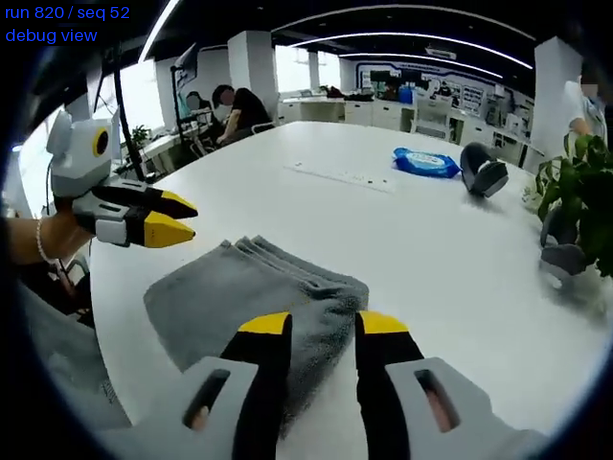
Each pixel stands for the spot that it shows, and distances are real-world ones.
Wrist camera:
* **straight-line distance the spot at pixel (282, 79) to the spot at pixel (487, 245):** 561.3 centimeters
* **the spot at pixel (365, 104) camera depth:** 231.0 centimeters
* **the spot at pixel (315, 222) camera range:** 31.8 centimeters
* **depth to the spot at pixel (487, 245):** 24.2 centimeters
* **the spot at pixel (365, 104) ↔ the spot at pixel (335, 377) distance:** 283.8 centimeters
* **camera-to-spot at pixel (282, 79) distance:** 421.5 centimeters
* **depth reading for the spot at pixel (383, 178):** 42.9 centimeters
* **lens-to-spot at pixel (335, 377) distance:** 14.0 centimeters
